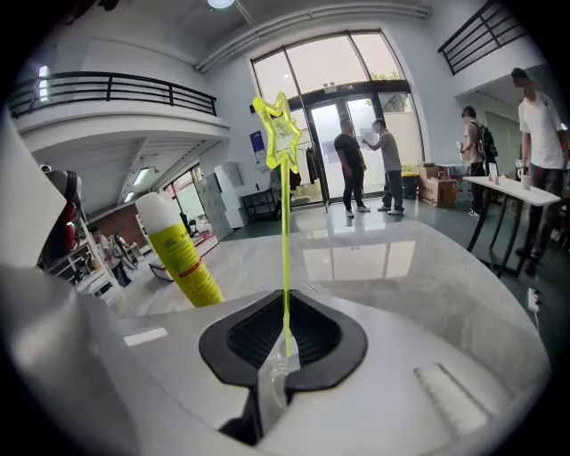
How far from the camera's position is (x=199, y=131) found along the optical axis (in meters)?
2.141

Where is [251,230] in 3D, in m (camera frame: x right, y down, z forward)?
(-0.803, 0.132, 2.978)

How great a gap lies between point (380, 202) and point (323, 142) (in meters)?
1.843

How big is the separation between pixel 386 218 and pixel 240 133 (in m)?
3.623

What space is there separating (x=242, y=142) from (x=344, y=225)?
2.981m

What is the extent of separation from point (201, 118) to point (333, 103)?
2.855 metres

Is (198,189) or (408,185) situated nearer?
(408,185)

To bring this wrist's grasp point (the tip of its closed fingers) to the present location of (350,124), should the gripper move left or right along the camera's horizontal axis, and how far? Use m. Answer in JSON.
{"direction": "right", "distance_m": 1.048}

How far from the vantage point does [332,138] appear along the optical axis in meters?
2.651

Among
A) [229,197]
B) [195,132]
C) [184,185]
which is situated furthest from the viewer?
[184,185]

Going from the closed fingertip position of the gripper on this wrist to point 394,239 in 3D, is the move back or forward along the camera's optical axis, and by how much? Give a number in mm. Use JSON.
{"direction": "forward", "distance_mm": 210}

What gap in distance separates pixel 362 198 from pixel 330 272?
3.277 meters

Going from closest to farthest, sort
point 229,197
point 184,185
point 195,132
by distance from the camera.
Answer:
point 195,132
point 229,197
point 184,185

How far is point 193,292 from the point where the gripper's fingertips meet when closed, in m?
0.171

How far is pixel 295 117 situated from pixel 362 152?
175.8cm

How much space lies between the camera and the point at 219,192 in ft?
10.576

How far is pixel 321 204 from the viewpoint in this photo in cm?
330.8

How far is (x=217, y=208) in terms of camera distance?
11.329 ft

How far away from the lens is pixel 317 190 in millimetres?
3250

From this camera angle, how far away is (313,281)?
0.280 meters

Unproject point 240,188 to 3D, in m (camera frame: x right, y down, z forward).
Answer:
(-1.192, -0.914, 3.239)

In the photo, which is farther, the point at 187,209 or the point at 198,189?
the point at 187,209

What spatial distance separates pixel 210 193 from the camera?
331.7 cm

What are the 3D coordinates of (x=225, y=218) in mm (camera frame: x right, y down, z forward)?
(-1686, -158, 3501)

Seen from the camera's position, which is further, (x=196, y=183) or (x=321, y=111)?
(x=196, y=183)

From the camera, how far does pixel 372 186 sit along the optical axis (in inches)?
111.30

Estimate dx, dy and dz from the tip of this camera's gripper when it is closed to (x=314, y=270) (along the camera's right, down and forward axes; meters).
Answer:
(0.074, 0.058, 0.204)
